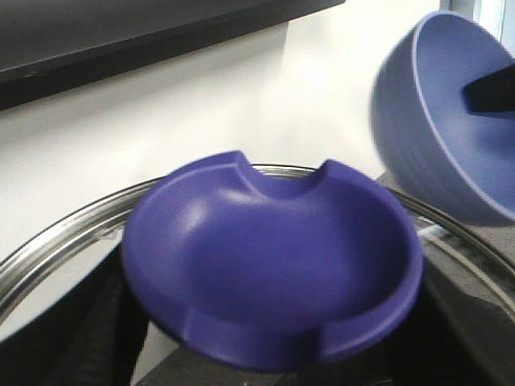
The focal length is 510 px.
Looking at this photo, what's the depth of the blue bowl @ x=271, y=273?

It's about 11.0cm away.

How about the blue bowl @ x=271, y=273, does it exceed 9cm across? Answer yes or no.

No.

